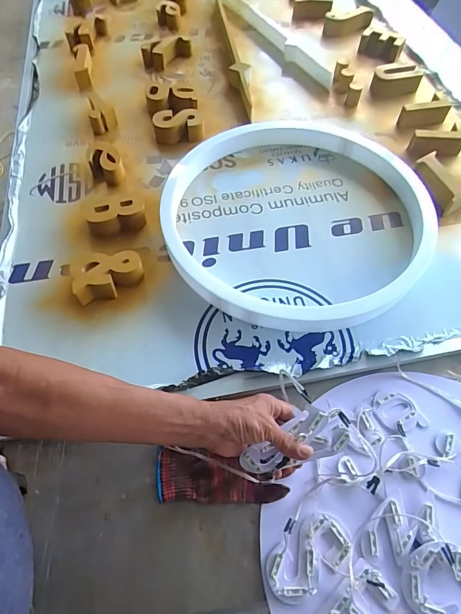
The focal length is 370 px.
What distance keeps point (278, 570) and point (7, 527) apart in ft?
1.014

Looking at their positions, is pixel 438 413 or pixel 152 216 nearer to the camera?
pixel 438 413

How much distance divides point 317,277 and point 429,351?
21.4 centimetres

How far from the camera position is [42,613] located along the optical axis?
43.6cm

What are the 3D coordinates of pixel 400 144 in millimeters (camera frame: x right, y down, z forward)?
(413, -397, 896)

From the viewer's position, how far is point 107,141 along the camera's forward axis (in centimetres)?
79.6

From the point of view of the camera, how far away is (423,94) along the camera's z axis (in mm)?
933

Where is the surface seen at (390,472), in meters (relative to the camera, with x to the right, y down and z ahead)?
(0.220, 0.228, 0.507)

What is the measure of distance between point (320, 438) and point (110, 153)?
0.676 m

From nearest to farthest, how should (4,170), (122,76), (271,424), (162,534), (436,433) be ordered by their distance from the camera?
(271,424), (162,534), (436,433), (122,76), (4,170)

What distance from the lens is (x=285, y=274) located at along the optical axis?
65.4 cm

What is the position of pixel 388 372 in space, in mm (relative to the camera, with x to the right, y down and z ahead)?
(250, 103, 585)

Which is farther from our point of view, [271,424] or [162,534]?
[162,534]

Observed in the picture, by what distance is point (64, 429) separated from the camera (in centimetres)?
36.7

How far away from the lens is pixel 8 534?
0.315 meters

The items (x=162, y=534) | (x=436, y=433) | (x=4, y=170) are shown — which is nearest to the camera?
(x=162, y=534)

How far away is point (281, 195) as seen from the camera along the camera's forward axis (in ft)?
2.507

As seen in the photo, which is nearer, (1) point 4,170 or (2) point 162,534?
(2) point 162,534

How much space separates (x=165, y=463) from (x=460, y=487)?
15.64 inches

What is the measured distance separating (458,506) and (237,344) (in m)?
0.365

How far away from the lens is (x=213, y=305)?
0.620 metres

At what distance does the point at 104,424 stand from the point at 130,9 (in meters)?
1.395

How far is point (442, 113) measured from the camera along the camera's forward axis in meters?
0.863
